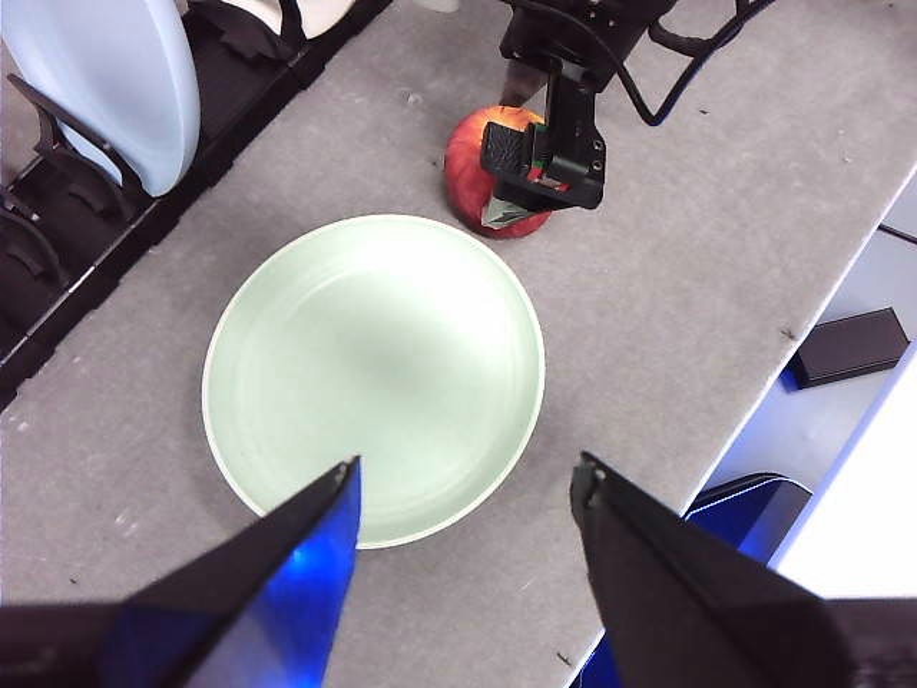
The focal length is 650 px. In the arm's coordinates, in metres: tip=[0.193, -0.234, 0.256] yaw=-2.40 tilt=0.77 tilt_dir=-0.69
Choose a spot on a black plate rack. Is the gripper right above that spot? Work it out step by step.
Black plate rack: at (75, 228)
Where the gripper would land: (534, 581)
Offset right in the picture ≈ -0.300 m
Offset up in the picture ≈ 0.230 m
Picture right, in the arm's axes = (cos(yaw), sin(yaw)) = (cos(-2.40), sin(-2.40)) = (-0.737, -0.675)
Picture up, in the arm's axes = (-sin(yaw), cos(yaw)) = (0.675, -0.737)
Move = offset right * picture right + offset up * picture up = -0.300 * (-0.737, -0.675) + 0.230 * (0.675, -0.737) = (0.376, 0.033) m
Target = tip + move = (0.193, -0.234) + (0.376, 0.033) = (0.569, -0.201) m
Length of the move = sqrt(0.376^2 + 0.033^2) = 0.377 m
Lined up (within 0.02 m)? 0.377 >= 0.02, so no
